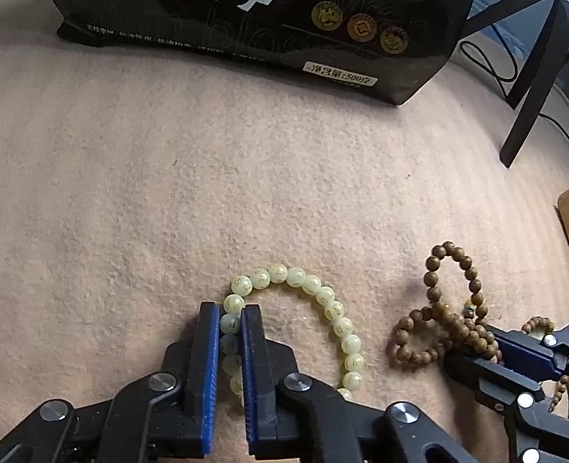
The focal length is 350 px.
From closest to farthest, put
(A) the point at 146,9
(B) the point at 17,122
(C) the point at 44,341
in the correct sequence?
1. (C) the point at 44,341
2. (B) the point at 17,122
3. (A) the point at 146,9

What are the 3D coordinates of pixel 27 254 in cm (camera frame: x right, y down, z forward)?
(-9.5, 0.9, 10.4)

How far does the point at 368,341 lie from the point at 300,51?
15.0 cm

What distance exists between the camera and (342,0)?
0.15 meters

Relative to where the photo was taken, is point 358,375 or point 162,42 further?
point 162,42

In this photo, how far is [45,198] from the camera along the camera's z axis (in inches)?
4.52

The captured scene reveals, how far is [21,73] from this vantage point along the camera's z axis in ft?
0.44

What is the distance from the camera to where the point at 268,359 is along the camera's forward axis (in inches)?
3.66

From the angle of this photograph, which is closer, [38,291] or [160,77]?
[38,291]

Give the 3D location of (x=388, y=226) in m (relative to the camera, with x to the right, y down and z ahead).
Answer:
(0.051, -0.002, 0.164)

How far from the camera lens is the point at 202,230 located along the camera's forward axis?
133 millimetres

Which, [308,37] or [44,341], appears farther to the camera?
[308,37]

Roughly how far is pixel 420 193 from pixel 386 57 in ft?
0.26

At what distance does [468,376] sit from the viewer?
136mm

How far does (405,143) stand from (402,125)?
15 millimetres

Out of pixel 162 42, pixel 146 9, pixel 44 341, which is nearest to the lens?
pixel 44 341

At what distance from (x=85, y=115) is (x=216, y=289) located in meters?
0.10

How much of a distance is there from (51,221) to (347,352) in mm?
127

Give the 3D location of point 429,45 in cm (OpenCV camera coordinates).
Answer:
(8.8, -10.4, 16.7)

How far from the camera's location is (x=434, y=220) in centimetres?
17.7

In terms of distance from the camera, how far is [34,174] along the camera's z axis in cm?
11.7

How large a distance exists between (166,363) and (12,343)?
61 millimetres

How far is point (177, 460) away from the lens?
9.5cm
